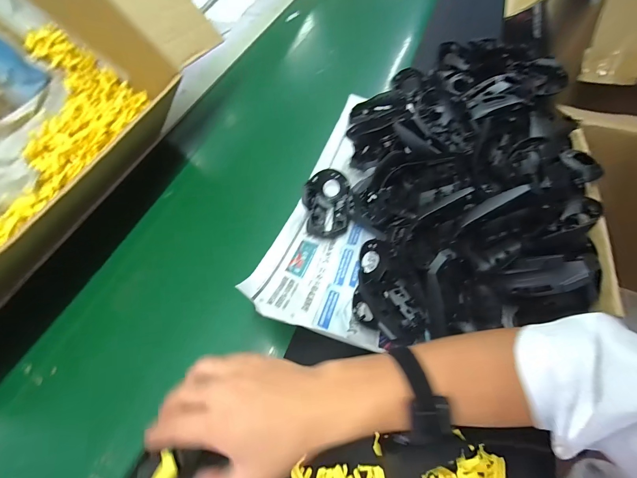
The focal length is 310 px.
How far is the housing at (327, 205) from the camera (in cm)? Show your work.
Edge pixels: (326, 168), (326, 238)
True size ≈ 10.9 cm
Size in the image = 238 - 168 = 70 px
Depth = focal length · true size / size in the image = 310 · 10.9 / 70 = 48.3 cm
